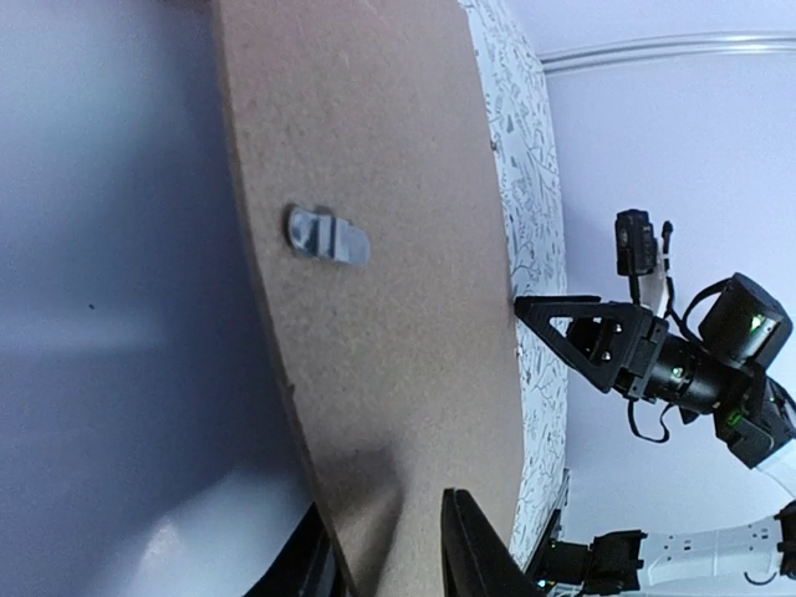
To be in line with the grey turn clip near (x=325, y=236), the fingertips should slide 1.5 cm to the left.
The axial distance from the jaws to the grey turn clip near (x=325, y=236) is 2.1 cm.
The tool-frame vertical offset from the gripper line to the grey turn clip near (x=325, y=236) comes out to 6.0 cm up.
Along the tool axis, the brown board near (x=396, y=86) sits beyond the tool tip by 9.5 cm.
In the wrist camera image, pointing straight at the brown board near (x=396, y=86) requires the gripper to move up.
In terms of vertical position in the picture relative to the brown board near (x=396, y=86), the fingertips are further down.
